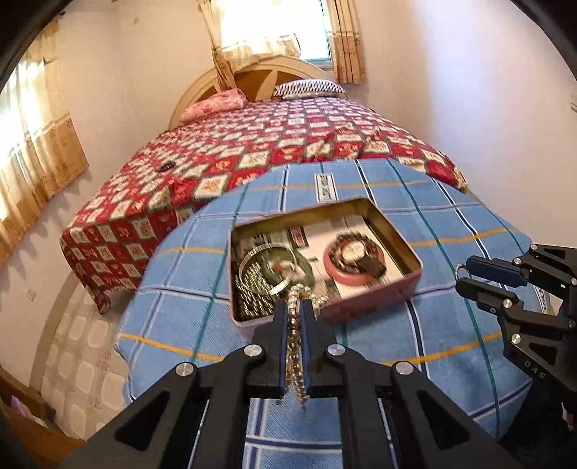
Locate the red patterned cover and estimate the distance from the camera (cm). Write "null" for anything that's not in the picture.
[252, 152], 60.9 centimeters

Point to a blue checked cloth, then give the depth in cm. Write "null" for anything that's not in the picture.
[451, 224], 28.9 centimeters

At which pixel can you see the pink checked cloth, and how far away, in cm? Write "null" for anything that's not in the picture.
null

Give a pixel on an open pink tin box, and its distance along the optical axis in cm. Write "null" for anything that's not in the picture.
[364, 305], 20.5 centimeters

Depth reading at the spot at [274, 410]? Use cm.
About 16.0 centimeters

